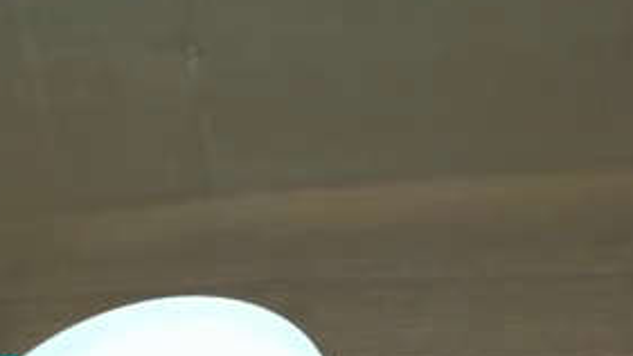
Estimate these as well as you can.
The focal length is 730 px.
Operator: Give me the depth of the spot at pixel [48, 77]. Use a full sentence.
Robot: The camera is separated from the spot at pixel [48, 77] by 63.1 centimetres.
Operator: camera to the spot at pixel [604, 312] longer than camera to the spot at pixel [149, 294]? Reply YES or NO.
Robot: NO.
Operator: What depth does the camera see the spot at pixel [50, 271] at? Use a full sentence.
Robot: The distance between the lens and the spot at pixel [50, 271] is 54.6 centimetres.
